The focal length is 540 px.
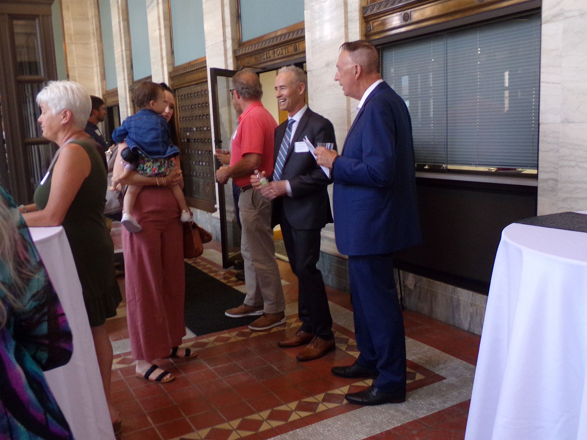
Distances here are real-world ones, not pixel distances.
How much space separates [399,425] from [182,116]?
7104 mm

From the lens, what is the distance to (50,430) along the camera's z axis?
112cm

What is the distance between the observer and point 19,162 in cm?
446

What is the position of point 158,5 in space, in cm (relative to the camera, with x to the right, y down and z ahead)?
(-222, -353, 887)

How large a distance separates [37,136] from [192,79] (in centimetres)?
398

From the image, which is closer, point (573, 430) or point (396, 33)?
point (573, 430)

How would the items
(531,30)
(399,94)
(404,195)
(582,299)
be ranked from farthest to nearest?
(399,94) → (531,30) → (404,195) → (582,299)

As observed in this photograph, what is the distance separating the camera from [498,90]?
3.63 metres

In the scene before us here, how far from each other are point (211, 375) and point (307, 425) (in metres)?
0.86

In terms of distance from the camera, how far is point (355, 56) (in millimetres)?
2785

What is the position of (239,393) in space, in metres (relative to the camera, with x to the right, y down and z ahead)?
(-0.31, 0.99, 3.09)

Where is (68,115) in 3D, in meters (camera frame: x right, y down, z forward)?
(-0.99, -0.46, 2.37)

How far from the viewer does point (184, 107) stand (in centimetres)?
868

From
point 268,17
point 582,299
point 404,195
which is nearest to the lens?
point 582,299

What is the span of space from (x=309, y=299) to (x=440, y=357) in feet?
2.98

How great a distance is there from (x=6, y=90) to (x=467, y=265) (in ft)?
12.5

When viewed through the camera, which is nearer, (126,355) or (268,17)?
(126,355)

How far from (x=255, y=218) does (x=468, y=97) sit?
1.78m

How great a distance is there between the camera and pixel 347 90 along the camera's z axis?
113 inches

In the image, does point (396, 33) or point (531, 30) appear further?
point (396, 33)

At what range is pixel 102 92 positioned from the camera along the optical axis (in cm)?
1288

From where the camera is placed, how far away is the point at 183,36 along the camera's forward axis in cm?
846

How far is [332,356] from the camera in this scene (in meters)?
3.54
